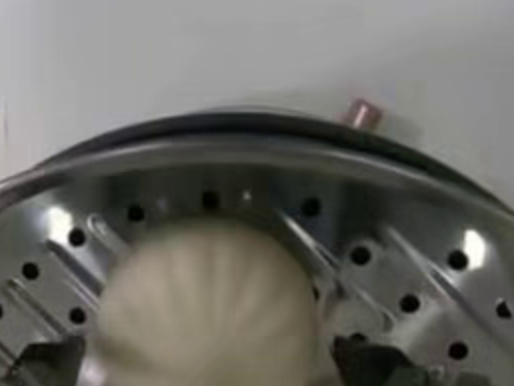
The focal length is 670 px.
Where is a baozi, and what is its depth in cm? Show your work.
Location: (203, 317)
Edges: (97, 315), (323, 315)
Size in the image = 323 - 97 = 226 px
Real size: about 8.2 cm
Distance = focal length * real size / size in the image = 670 * 8.2 / 226 = 24.3 cm
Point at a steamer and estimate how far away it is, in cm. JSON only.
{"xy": [493, 345], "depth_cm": 23.5}
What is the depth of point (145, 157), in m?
0.167
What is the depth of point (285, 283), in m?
0.238
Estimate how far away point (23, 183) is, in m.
0.168
